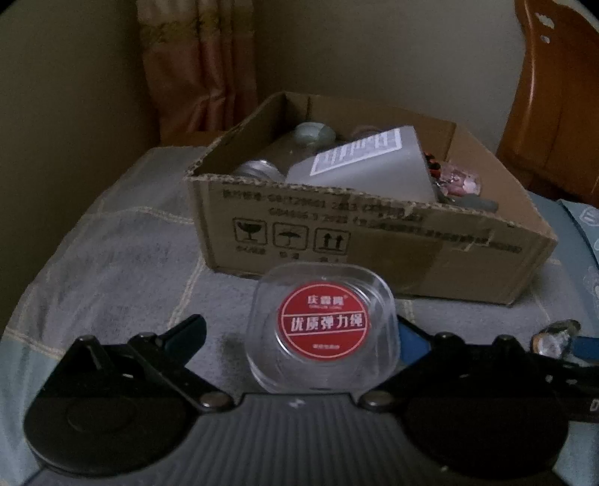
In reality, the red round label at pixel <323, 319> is 4 cm wide.
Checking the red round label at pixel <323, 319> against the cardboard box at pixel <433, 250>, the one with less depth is the red round label.
